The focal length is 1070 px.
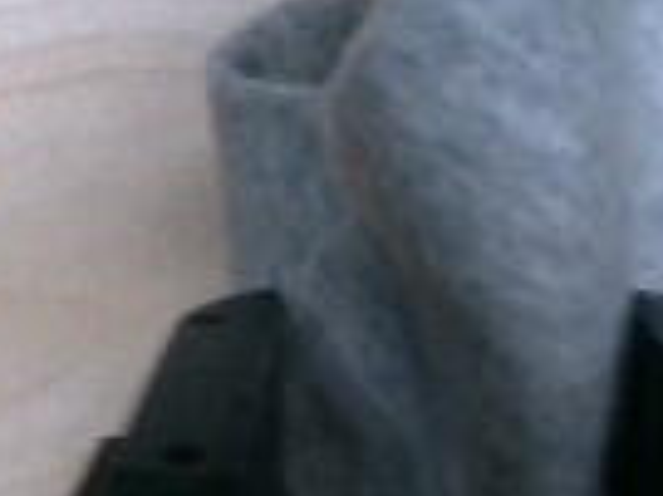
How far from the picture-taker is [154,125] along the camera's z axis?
0.434ft

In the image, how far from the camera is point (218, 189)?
0.132 meters

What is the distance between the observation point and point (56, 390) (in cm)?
13.1

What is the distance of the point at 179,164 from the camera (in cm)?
13.2

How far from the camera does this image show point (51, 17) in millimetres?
131

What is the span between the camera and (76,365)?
13.1cm

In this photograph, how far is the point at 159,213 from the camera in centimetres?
13.2

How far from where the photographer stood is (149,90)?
132 millimetres
